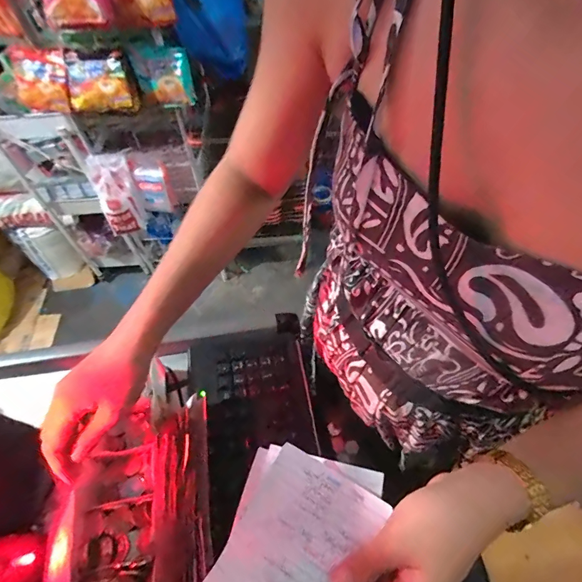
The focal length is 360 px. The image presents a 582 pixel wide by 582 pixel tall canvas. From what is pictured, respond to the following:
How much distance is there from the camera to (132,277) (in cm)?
180.6

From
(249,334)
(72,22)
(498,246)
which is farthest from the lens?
(72,22)

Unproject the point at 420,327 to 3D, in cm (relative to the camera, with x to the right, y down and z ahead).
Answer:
(11.8, 3.3, 32.9)

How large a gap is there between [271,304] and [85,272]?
3.228 feet

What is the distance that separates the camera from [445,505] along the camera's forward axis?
258 millimetres

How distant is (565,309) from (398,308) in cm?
14.1

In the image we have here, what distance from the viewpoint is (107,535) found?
383 millimetres

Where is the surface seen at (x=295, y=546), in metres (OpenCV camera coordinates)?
(0.003, 0.194, 0.277)

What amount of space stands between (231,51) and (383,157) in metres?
0.92

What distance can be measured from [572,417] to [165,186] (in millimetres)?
1203

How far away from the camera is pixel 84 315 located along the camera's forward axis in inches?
68.29

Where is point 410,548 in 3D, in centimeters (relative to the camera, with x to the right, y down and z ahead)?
(8.2, 17.6, 24.9)

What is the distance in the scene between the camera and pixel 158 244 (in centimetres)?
164.8

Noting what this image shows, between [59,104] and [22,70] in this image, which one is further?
[59,104]

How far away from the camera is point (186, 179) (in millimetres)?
1331

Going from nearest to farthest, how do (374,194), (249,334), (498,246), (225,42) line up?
1. (498,246)
2. (374,194)
3. (249,334)
4. (225,42)

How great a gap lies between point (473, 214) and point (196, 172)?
1.17 metres

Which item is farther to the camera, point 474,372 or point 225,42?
point 225,42

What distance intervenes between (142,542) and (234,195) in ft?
1.23

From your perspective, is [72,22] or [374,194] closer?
[374,194]

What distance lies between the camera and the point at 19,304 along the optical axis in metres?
1.72

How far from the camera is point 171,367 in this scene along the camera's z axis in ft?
1.74

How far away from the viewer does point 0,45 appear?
136.6cm
